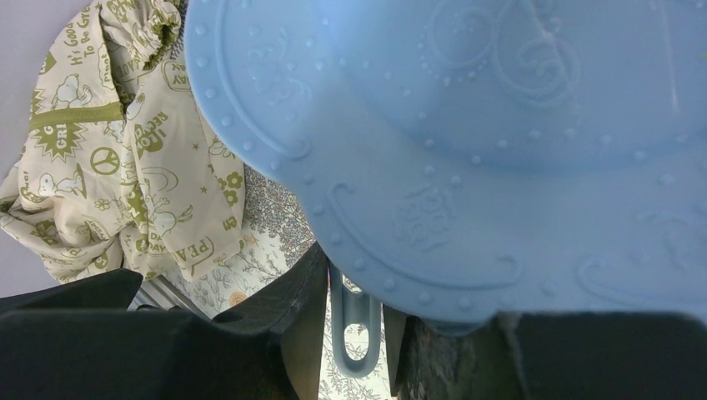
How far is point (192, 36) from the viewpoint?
7.9 cm

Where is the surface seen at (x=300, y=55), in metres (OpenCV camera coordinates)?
(-0.012, -0.032, 0.078)

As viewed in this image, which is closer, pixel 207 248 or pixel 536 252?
pixel 536 252

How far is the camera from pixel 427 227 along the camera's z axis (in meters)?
0.072

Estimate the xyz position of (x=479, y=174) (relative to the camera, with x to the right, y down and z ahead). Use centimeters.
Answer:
(2.5, -0.6, 7.2)

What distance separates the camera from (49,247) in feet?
1.387

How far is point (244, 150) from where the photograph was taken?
7.8cm

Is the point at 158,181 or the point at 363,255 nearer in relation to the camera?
the point at 363,255

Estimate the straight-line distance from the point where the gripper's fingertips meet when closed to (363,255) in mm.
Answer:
77

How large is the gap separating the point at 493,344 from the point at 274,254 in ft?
1.209

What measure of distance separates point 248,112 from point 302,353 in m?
0.053

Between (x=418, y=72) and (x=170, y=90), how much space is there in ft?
1.055

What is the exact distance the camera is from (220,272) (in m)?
0.435

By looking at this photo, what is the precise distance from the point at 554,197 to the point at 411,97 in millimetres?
34

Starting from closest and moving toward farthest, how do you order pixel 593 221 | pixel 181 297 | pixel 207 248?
pixel 593 221 < pixel 207 248 < pixel 181 297

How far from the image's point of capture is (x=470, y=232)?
0.070 m

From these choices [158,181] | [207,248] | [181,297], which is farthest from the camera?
[181,297]

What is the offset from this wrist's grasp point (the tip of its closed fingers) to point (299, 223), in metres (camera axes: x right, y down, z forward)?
(-0.056, 0.001, 0.212)

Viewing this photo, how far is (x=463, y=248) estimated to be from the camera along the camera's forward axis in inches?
2.73

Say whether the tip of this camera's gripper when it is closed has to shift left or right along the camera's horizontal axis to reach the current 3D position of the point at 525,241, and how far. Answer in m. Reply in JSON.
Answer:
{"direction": "right", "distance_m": 0.033}

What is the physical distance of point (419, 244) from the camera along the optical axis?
0.234 feet

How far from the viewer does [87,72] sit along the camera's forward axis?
392 mm

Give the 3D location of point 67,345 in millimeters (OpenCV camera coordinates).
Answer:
(-26, 12, 32)

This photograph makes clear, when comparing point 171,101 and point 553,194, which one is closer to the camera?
point 553,194

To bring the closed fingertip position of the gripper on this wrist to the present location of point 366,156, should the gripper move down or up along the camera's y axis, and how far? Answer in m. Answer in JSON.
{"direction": "up", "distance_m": 0.028}

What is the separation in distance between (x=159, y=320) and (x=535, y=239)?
6.2 cm

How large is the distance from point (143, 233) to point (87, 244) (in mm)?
87
